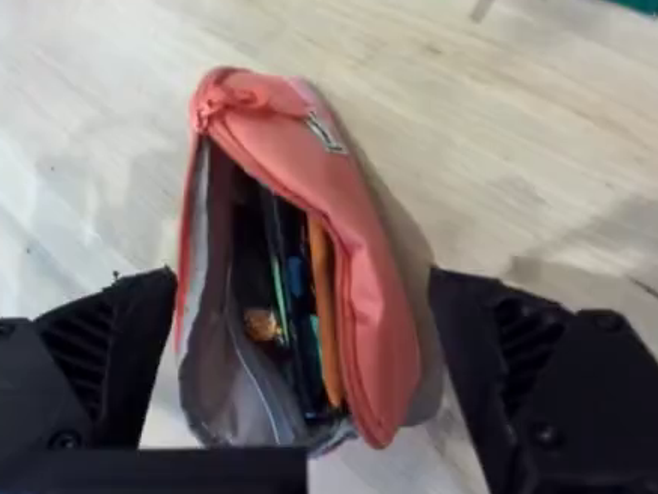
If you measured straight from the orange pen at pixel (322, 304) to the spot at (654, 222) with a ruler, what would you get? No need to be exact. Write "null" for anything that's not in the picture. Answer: About 167 millimeters.
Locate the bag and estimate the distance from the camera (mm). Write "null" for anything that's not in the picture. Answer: (360, 265), 263 millimeters
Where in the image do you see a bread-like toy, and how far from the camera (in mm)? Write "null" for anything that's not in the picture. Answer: null
